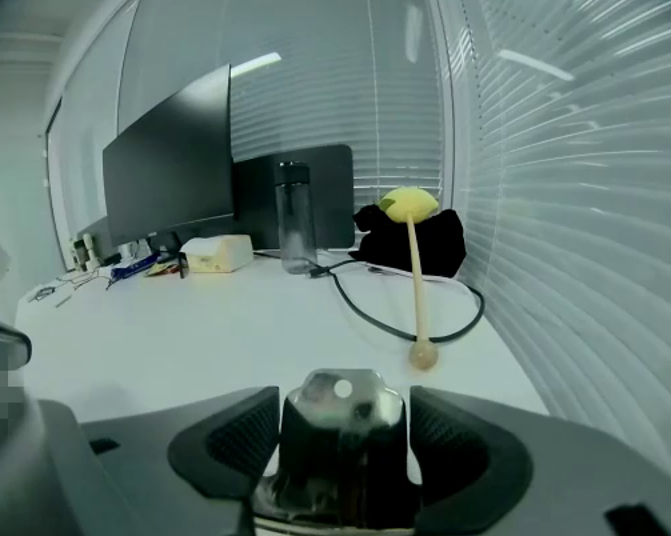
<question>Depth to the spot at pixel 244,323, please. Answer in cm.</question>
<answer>22.2 centimetres</answer>
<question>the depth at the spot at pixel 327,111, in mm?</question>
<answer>457 millimetres</answer>
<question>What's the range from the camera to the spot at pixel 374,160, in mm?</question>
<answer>473 millimetres</answer>
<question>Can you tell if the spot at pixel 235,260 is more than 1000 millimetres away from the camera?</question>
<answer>No</answer>
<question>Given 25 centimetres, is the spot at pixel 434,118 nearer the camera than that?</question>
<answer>No</answer>
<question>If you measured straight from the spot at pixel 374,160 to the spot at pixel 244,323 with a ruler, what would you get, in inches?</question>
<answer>18.2 inches</answer>
